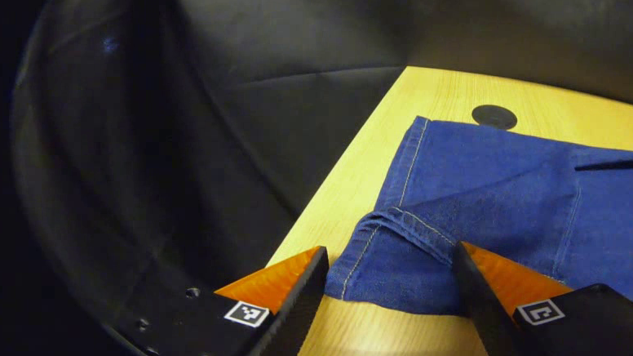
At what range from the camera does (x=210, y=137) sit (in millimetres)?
462

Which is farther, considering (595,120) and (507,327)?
(595,120)

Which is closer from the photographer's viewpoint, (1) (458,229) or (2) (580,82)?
(1) (458,229)

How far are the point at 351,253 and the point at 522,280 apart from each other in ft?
0.345

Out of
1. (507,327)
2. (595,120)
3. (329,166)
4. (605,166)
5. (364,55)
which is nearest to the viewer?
(507,327)

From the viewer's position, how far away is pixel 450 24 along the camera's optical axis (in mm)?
263

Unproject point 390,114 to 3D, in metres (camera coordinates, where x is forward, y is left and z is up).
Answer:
(0.293, -0.087, 0.085)

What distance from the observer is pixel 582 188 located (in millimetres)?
133

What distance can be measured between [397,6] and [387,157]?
0.825 ft

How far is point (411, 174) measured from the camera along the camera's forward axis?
0.212 m

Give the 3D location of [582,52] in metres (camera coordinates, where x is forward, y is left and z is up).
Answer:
(0.174, -0.357, 0.190)

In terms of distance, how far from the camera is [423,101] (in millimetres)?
299

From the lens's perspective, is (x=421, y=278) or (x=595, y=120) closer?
(x=421, y=278)

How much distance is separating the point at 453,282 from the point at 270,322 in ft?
0.358

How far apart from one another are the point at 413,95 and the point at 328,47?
162 millimetres

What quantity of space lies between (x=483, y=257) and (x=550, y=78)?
357 mm

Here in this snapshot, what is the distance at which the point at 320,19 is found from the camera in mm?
323

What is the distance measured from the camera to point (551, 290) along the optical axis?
0.213ft

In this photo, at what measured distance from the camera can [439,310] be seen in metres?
0.122

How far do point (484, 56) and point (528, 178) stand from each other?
246mm

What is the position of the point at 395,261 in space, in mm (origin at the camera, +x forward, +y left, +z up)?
(154, -46, -62)

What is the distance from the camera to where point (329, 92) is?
1.369 ft

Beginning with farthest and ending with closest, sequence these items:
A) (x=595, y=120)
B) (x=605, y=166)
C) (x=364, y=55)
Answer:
(x=364, y=55), (x=595, y=120), (x=605, y=166)
